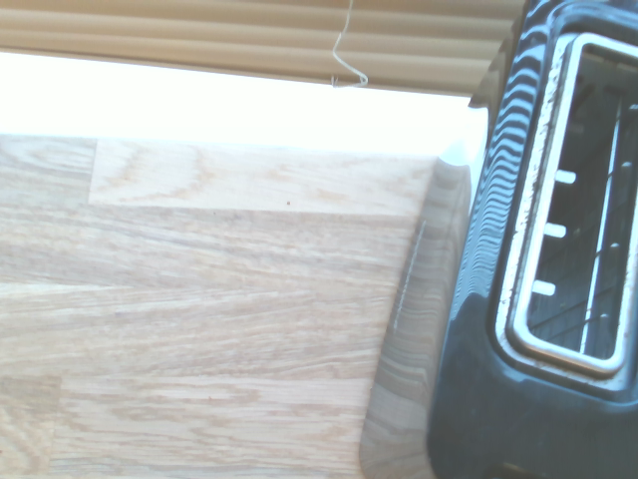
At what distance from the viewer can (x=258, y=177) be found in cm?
37.3

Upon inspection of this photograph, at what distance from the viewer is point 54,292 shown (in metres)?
0.341

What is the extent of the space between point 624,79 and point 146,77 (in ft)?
0.926

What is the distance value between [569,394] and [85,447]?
9.52 inches

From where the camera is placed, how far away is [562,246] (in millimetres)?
261

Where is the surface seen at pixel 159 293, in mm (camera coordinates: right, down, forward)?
(-91, 34, 345)

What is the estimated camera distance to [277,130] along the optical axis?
387mm

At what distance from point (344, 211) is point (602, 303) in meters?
0.179

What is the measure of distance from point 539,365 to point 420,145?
220 millimetres

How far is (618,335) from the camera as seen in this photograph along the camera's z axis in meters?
0.202

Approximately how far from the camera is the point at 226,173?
1.223 ft

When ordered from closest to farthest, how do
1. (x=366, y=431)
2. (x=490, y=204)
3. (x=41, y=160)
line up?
(x=490, y=204)
(x=366, y=431)
(x=41, y=160)

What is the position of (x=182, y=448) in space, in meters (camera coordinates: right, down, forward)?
(-0.072, 0.112, 0.318)

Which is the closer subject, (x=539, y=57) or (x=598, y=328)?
(x=598, y=328)

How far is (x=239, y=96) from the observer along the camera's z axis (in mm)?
395

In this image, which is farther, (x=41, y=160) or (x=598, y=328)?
(x=41, y=160)

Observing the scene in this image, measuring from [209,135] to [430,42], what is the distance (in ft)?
0.502

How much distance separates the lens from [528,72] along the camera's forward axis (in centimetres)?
23.6

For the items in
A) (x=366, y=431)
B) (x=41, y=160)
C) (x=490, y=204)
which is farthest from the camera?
(x=41, y=160)

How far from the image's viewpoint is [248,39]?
395 mm

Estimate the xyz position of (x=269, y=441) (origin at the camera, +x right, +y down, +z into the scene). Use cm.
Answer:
(-2.7, 11.0, 32.2)

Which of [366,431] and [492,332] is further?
[366,431]
